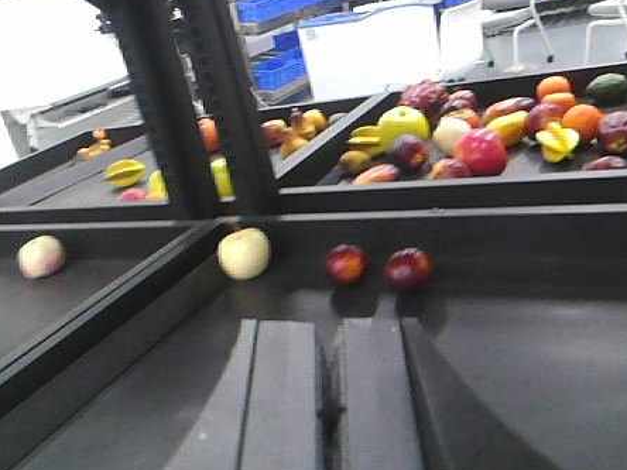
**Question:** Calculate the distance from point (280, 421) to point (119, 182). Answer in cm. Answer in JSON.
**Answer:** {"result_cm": 186.1}

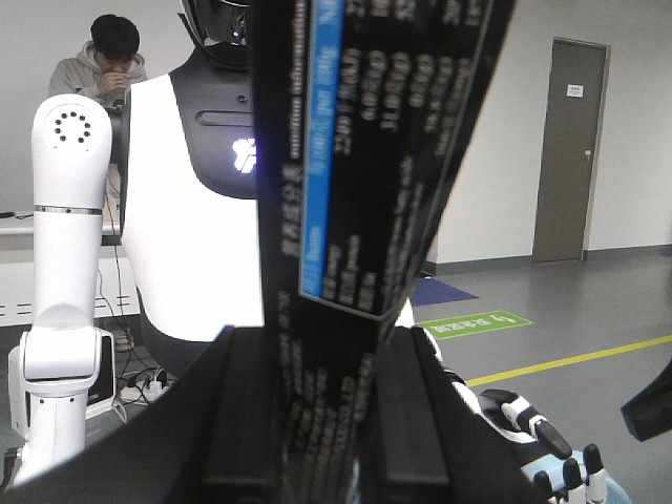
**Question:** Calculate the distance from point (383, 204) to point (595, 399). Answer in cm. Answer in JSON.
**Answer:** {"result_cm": 270.2}

